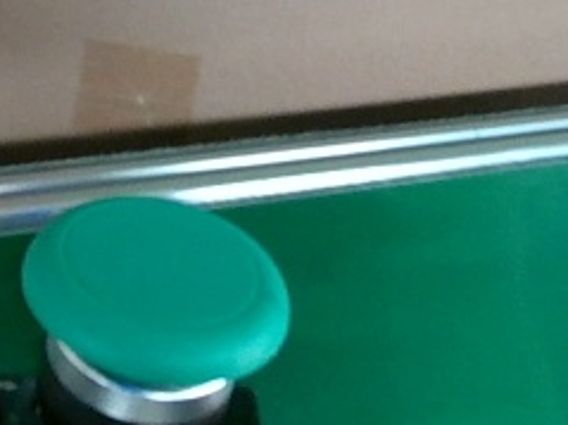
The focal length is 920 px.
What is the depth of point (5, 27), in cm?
22.2
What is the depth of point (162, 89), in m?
0.23
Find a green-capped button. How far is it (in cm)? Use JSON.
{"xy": [150, 288], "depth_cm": 13.3}
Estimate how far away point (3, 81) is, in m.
0.23
